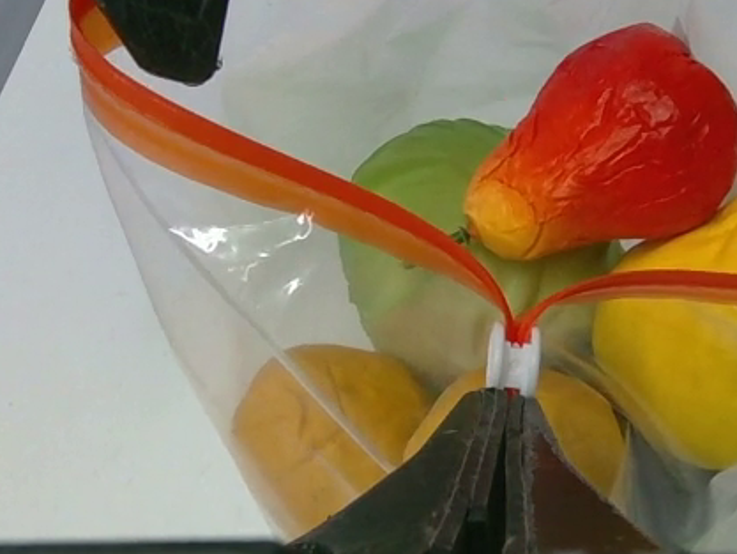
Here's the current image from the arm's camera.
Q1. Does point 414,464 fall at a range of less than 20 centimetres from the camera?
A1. Yes.

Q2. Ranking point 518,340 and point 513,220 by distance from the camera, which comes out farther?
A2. Point 513,220.

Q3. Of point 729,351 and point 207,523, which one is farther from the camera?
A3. Point 207,523.

